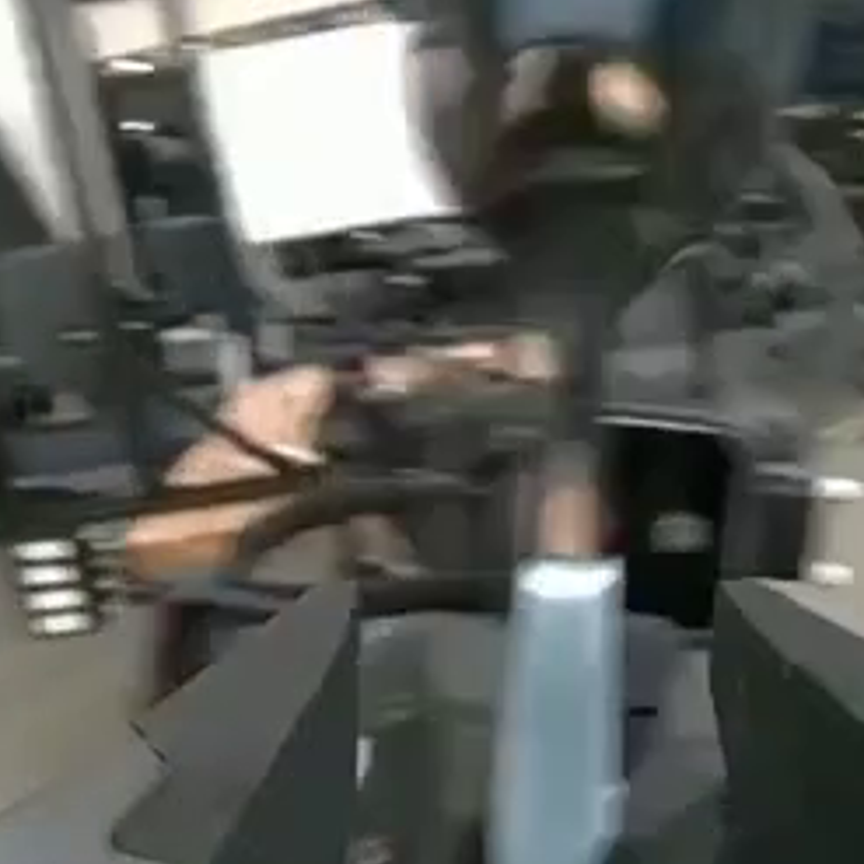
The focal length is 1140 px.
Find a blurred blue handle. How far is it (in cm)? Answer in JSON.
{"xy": [561, 697], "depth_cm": 13.1}
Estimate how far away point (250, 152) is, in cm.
470.0
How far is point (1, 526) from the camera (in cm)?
185.9
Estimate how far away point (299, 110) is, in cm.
468.0
